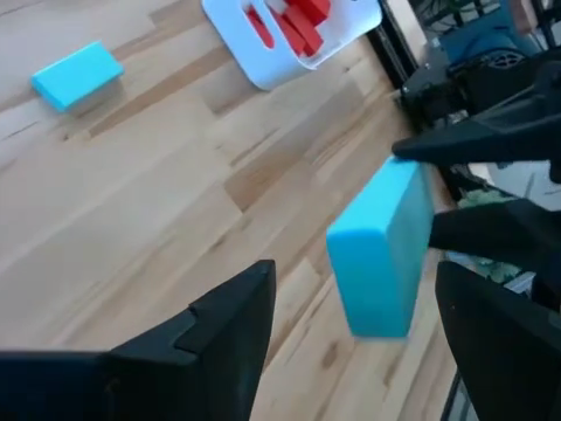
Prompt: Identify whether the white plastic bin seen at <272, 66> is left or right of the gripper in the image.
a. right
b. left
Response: b. left

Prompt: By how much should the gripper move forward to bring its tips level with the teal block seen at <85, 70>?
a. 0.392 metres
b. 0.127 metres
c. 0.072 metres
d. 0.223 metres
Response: d. 0.223 metres

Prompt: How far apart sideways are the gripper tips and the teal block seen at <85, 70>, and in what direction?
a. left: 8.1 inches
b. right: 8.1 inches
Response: a. left: 8.1 inches

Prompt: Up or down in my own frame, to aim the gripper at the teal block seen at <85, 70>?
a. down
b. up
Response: b. up

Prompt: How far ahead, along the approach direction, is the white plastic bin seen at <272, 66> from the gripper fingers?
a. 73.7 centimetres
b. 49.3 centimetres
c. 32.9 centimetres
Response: c. 32.9 centimetres

